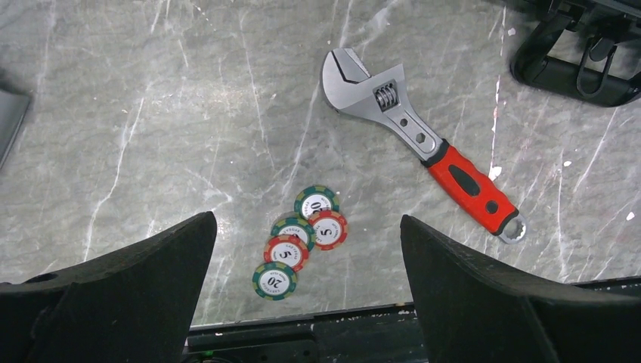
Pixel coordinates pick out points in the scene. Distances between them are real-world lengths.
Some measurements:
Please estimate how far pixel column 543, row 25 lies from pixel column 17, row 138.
41.1 cm
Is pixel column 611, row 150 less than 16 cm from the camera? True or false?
False
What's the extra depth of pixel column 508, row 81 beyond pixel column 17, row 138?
5.1 cm
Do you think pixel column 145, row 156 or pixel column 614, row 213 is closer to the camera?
Pixel column 145, row 156
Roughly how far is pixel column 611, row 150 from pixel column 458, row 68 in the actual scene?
19.0 cm
